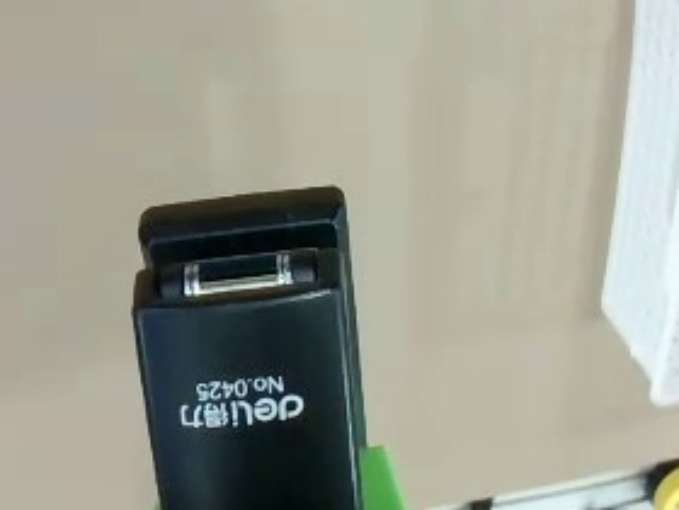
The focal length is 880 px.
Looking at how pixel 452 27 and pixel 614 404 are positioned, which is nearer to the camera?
pixel 452 27

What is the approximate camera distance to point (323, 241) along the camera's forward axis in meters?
0.118

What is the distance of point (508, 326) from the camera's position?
44.6cm

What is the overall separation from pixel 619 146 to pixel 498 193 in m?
0.067

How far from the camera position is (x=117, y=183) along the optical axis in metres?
0.363

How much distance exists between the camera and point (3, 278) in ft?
1.209

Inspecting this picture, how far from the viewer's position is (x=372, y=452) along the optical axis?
14.2 centimetres

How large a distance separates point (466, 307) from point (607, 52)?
5.55 inches

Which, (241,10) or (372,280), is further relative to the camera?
(372,280)

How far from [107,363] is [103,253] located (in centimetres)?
5.7

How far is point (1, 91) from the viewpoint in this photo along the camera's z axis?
0.333 meters

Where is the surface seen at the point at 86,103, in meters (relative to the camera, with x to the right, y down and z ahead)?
(-0.102, -0.062, 0.345)

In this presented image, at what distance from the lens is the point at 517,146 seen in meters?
0.403

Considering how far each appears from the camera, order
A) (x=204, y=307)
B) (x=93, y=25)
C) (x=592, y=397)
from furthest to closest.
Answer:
(x=592, y=397) > (x=93, y=25) > (x=204, y=307)

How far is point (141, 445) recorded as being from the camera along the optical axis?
1.393ft

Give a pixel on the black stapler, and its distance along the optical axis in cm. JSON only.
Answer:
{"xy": [243, 394], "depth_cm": 10.8}

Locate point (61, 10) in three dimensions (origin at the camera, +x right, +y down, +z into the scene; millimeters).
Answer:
(-107, -97, 326)

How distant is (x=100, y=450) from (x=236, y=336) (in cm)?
34.2
